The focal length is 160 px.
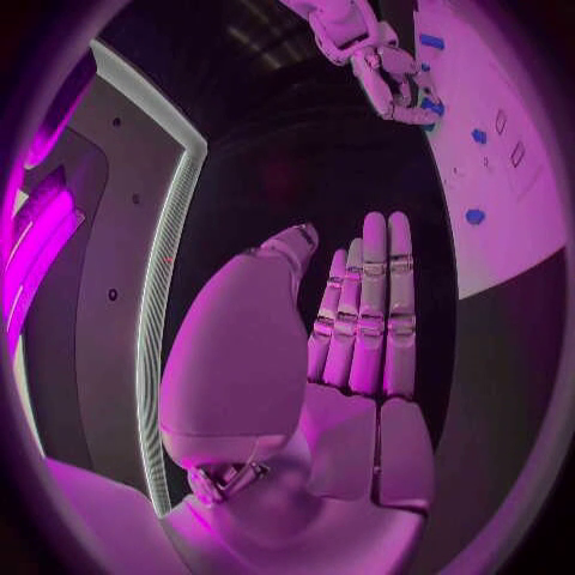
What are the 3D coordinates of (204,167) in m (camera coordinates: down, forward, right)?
(-1.016, 1.370, -0.891)

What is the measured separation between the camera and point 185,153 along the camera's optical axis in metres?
1.201

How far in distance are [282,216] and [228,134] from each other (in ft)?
4.034

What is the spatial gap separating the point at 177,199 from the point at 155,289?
2.293ft

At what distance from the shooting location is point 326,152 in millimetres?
763

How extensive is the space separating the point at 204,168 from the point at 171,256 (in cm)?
81.6

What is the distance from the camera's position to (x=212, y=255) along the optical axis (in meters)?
1.014

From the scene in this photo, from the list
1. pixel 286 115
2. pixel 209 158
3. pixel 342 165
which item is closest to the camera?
pixel 342 165

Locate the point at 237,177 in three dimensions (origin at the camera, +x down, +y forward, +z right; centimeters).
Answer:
(-65.5, 105.4, -38.1)

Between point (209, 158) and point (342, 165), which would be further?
point (209, 158)

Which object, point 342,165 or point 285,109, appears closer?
point 342,165

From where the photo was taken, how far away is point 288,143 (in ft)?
2.962

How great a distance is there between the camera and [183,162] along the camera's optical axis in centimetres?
120.4

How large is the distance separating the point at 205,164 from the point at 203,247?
0.881 meters

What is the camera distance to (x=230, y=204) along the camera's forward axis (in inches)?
40.46

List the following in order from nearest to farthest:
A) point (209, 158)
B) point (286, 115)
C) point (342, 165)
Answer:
point (342, 165)
point (286, 115)
point (209, 158)

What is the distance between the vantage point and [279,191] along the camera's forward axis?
2.809 ft

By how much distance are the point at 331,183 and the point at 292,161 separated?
305 millimetres

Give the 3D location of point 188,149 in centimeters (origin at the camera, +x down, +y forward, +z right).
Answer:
(-114.2, 122.6, -103.1)

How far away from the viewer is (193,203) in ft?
4.249

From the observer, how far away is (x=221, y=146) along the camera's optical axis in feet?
4.292

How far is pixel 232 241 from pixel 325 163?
25.78 inches

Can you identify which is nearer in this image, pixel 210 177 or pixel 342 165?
pixel 342 165
